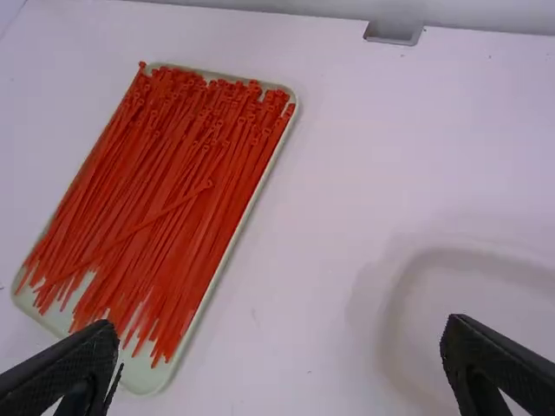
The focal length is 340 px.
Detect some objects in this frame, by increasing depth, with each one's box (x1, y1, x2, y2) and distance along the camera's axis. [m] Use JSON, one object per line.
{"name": "white plastic tray", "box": [374, 231, 555, 415], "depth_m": 0.282}
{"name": "white plastic tray", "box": [10, 62, 299, 395], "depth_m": 0.346}

